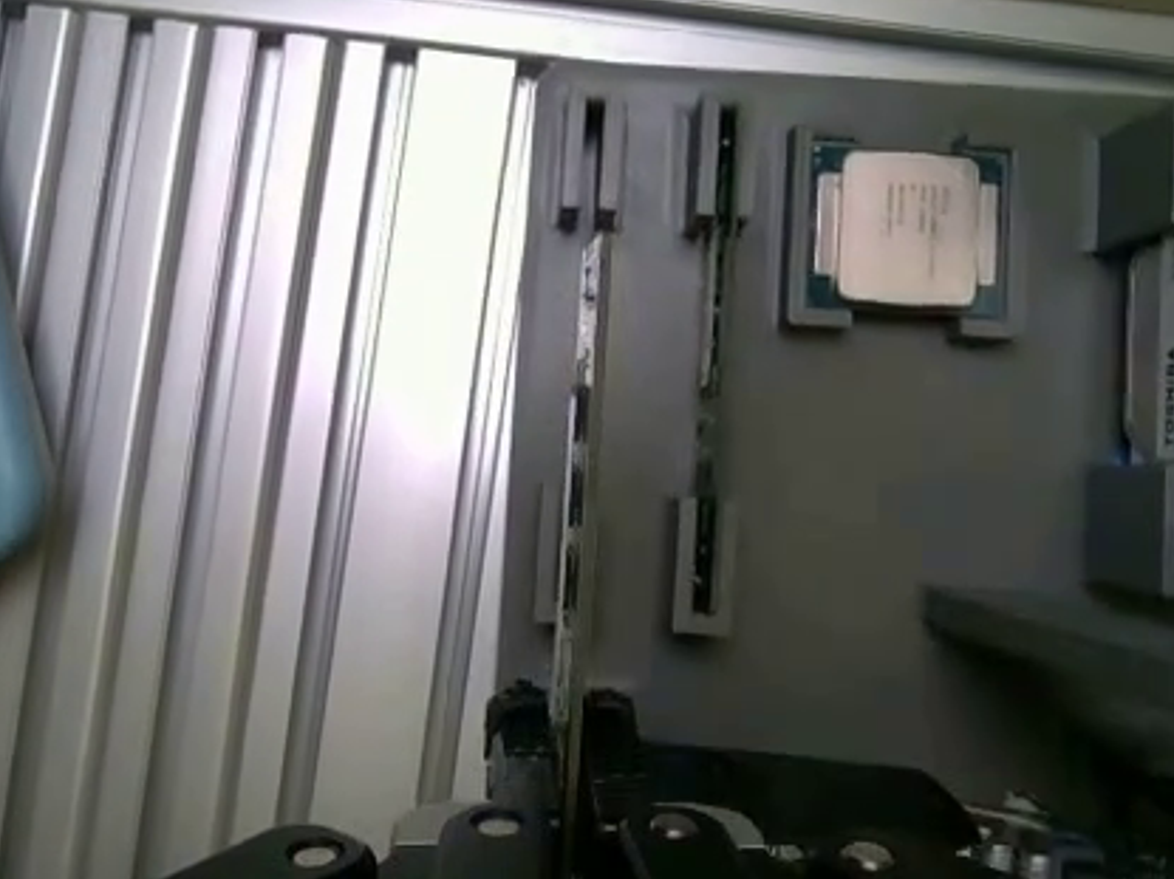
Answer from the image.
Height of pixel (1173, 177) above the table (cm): 5.0
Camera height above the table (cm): 32.4
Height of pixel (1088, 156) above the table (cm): 1.6
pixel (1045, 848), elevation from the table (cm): 7.3
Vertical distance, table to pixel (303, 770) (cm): 0.0
